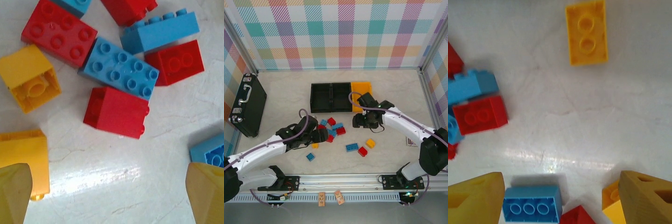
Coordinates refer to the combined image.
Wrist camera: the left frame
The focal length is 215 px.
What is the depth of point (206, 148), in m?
0.22
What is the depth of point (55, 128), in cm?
17.4
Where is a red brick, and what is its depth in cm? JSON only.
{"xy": [116, 112], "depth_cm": 16.0}
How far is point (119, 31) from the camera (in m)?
0.20
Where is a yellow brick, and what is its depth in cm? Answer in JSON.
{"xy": [22, 152], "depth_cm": 13.4}
